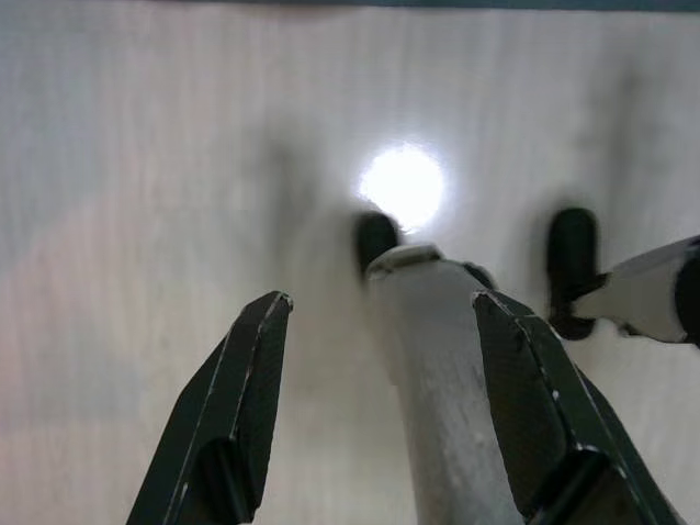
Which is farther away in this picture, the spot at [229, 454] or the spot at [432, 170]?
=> the spot at [432, 170]
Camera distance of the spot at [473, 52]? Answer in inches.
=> 23 in
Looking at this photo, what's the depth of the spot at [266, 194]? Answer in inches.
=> 25 in
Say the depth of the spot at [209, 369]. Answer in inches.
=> 3 in
